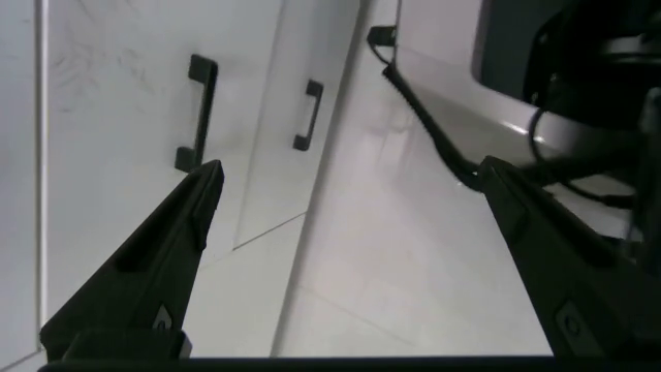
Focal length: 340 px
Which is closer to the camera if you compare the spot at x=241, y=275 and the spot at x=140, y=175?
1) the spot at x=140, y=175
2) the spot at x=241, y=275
1
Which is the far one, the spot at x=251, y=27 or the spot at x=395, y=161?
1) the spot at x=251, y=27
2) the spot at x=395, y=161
2
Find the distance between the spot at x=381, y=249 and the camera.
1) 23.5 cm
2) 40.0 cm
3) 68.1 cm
3
